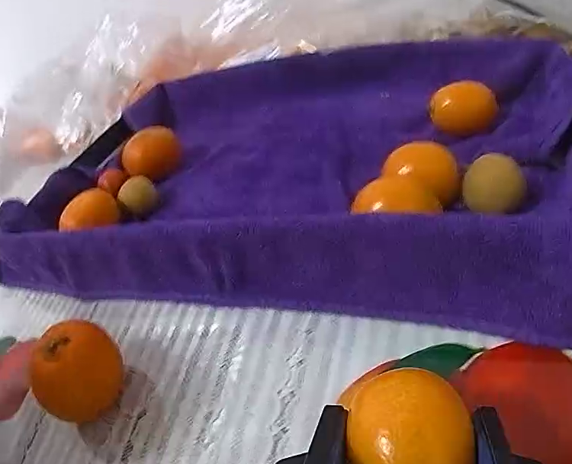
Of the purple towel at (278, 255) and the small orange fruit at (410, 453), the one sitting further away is the purple towel.
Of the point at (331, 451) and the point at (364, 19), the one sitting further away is the point at (364, 19).
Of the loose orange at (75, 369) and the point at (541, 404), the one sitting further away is the loose orange at (75, 369).
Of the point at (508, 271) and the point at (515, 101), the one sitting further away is the point at (515, 101).
